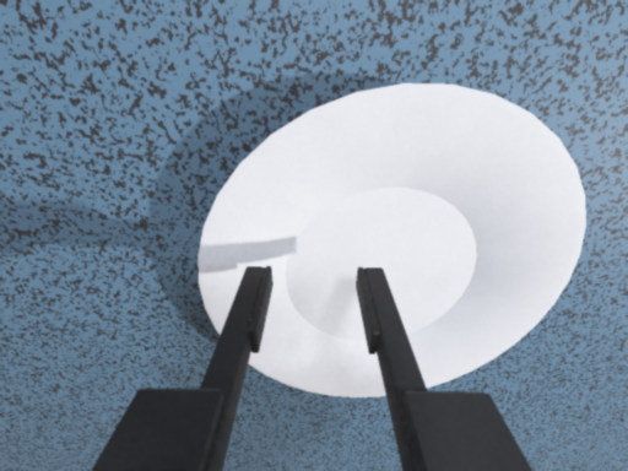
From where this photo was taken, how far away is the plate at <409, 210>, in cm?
about 10.5 cm
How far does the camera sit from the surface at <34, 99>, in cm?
about 8.6 cm
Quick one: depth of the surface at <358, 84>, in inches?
about 3.4 in
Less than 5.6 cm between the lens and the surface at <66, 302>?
no
